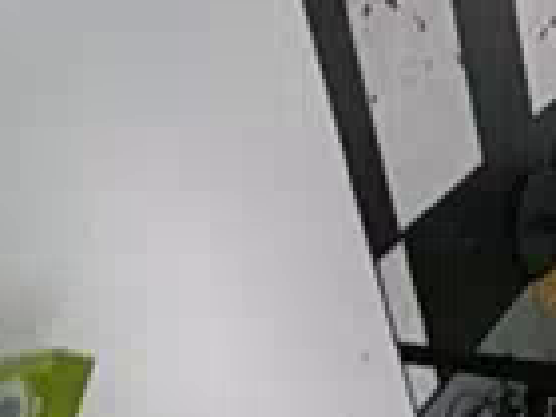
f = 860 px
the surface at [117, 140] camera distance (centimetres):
45.5
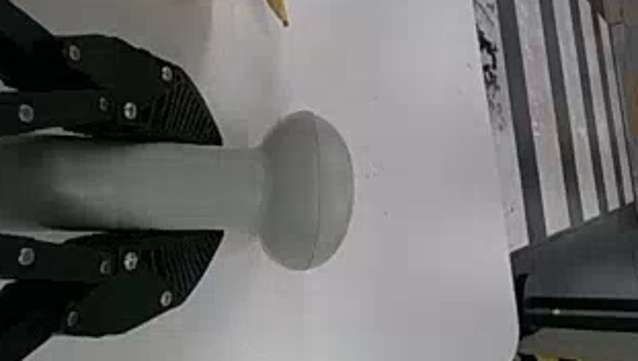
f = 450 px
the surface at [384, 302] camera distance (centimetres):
32.1
